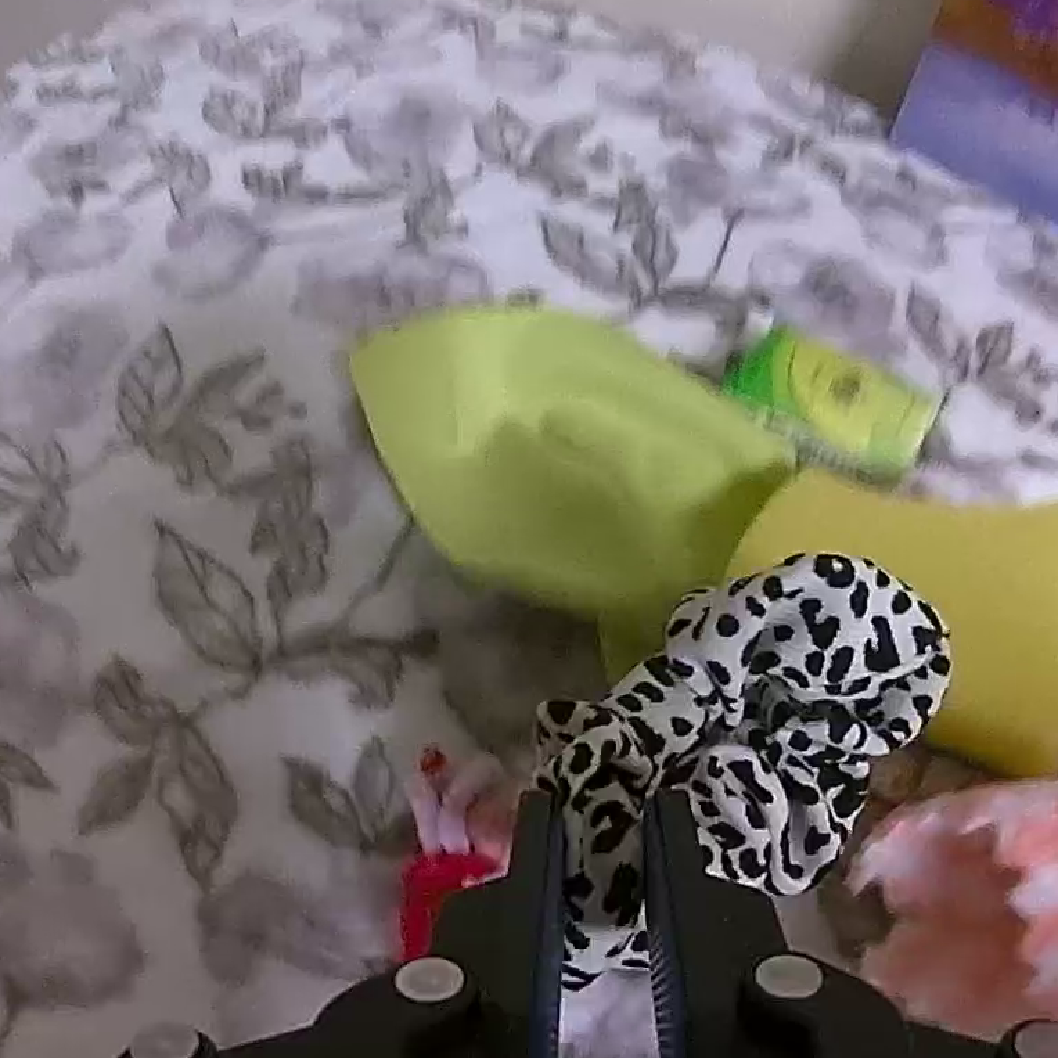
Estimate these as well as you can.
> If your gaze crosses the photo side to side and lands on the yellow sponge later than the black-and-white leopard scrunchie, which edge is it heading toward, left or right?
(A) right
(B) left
(A)
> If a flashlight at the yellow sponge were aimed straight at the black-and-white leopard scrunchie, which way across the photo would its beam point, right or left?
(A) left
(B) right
(A)
